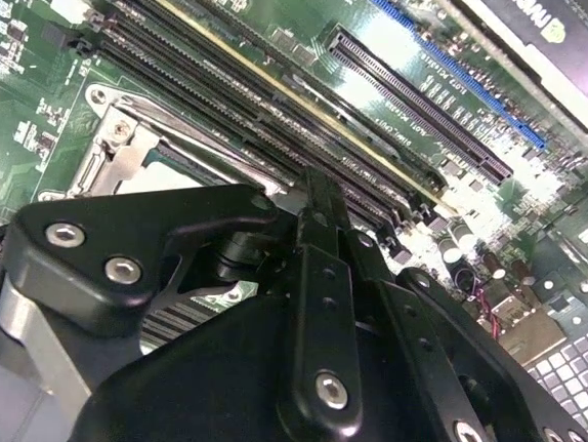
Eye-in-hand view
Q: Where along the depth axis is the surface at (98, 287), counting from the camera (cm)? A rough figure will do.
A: 6 cm
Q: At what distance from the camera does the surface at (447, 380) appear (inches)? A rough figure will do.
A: 3 in
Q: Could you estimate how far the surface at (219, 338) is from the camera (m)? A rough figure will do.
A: 0.07 m
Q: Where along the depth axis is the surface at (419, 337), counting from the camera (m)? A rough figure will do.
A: 0.08 m
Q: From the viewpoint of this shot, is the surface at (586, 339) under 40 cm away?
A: Yes
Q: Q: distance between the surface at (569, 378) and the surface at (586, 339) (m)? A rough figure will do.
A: 0.02 m
